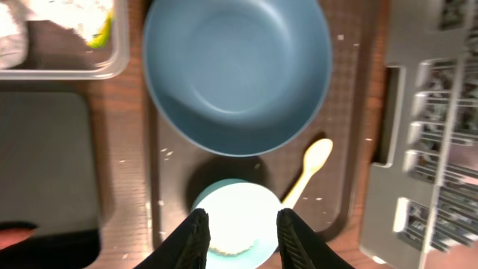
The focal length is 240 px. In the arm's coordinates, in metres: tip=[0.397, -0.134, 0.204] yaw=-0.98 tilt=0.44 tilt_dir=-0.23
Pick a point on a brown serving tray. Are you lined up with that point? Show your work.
Brown serving tray: pixel (183, 172)
Where the gripper would land: (187, 143)
Offset right in the picture ≈ 0.000 m
Offset up in the picture ≈ -0.045 m
Picture right, in the arm's axes = (cos(yaw), sin(yaw)) = (cos(-0.98), sin(-0.98)) = (0.557, -0.830)
Picture up, in the arm's axes = (-sin(yaw), cos(yaw)) = (0.830, 0.557)
Move = offset right · picture right + offset up · picture up = 0.000 · (0.557, -0.830) + (-0.045) · (0.830, 0.557) = (-0.037, -0.025) m
Target = tip + move = (0.397, -0.134) + (-0.037, -0.025) = (0.360, -0.159) m
Length of the move = √((-0.037)² + (-0.025)²) = 0.045 m
Lined up (within 0.02 m)? 0.045 ≥ 0.02, so no
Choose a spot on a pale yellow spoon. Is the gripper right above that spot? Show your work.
Pale yellow spoon: pixel (317, 152)
Where the gripper would land: (187, 143)
Offset right in the picture ≈ 0.182 m
Offset up in the picture ≈ -0.030 m
Picture right, in the arm's axes = (cos(yaw), sin(yaw)) = (cos(-0.98), sin(-0.98)) = (0.557, -0.830)
Picture up, in the arm's axes = (-sin(yaw), cos(yaw)) = (0.830, 0.557)
Move = offset right · picture right + offset up · picture up = 0.182 · (0.557, -0.830) + (-0.030) · (0.830, 0.557) = (0.076, -0.168) m
Target = tip + move = (0.397, -0.134) + (0.076, -0.168) = (0.473, -0.302) m
Length of the move = √(0.076² + (-0.168)²) = 0.184 m
Lined up (within 0.02 m)? 0.184 ≥ 0.02, so no
